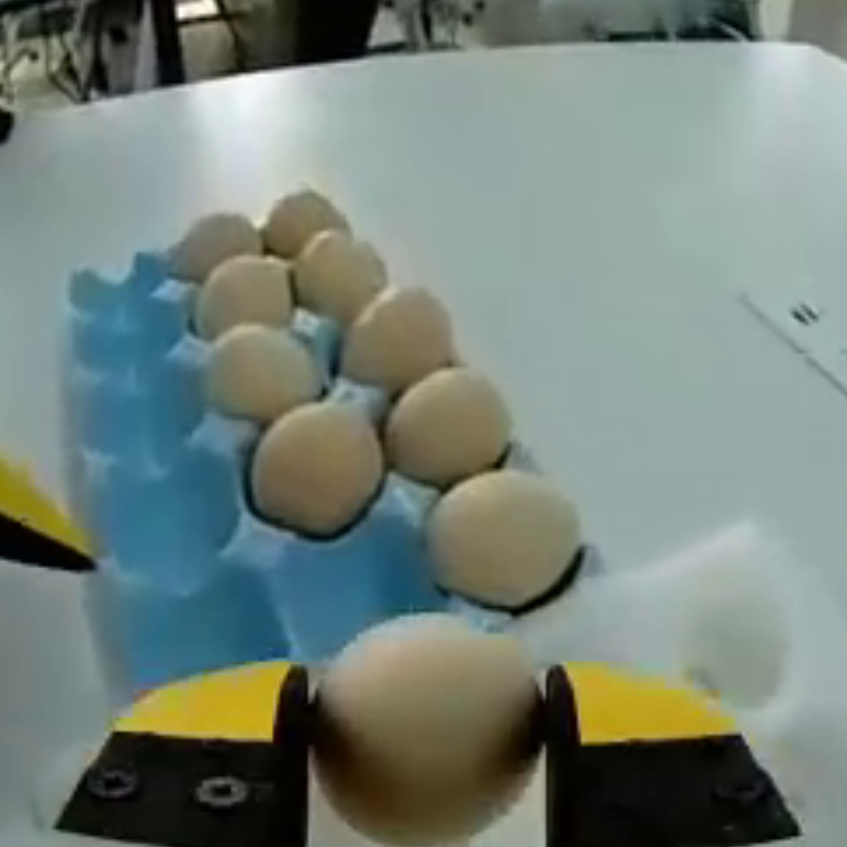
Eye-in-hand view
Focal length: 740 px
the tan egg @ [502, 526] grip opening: 4 centimeters.
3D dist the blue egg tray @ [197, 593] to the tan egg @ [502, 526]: 9 centimeters.
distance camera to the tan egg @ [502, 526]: 21 centimeters.
